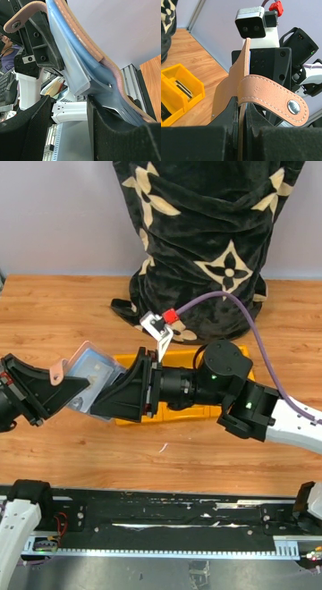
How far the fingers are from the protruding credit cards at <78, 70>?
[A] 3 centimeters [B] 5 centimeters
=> B
